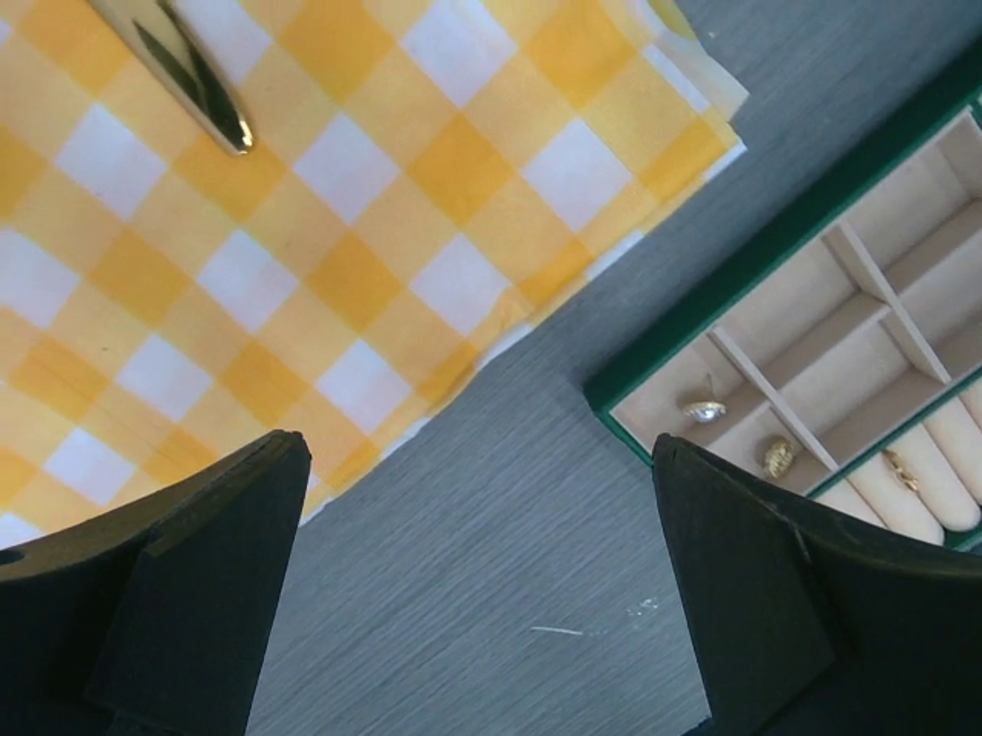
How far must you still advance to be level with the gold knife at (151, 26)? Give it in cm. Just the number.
10.5
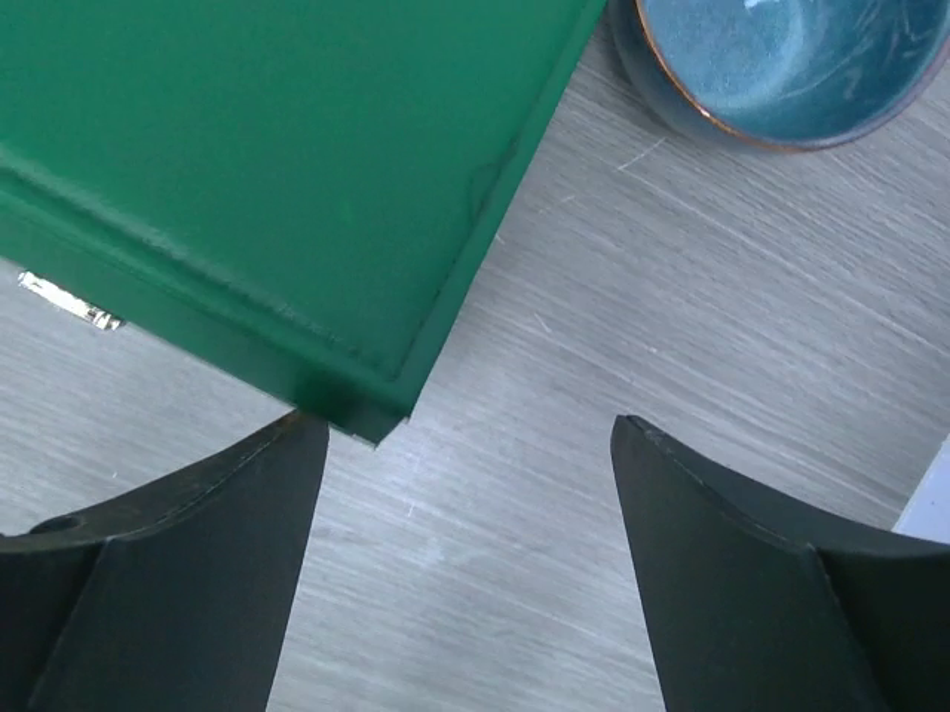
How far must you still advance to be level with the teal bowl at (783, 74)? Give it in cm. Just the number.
19.7
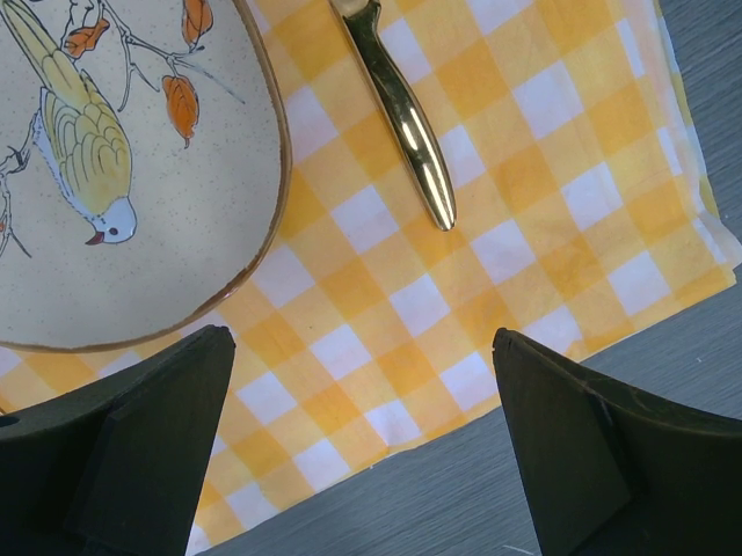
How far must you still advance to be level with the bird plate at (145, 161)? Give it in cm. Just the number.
8.7
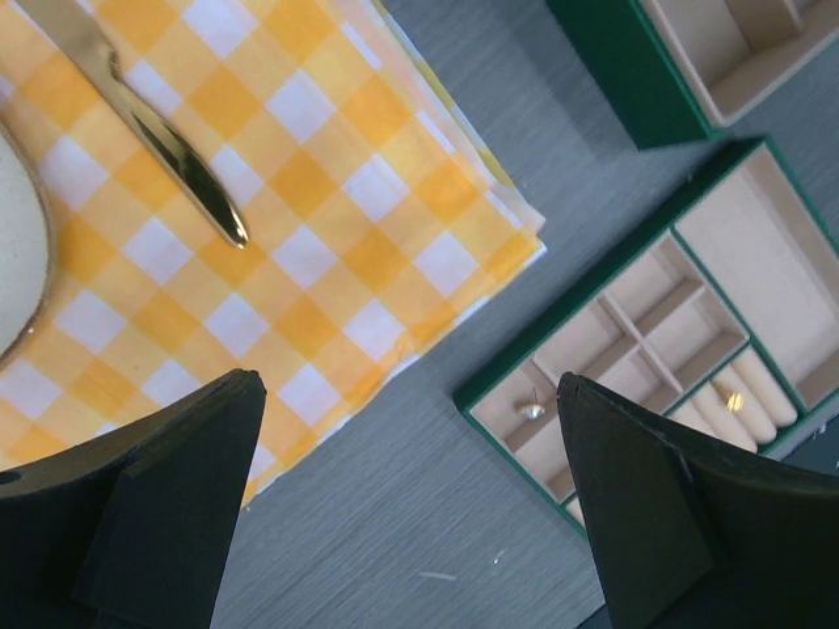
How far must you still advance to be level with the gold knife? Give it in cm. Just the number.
16.5
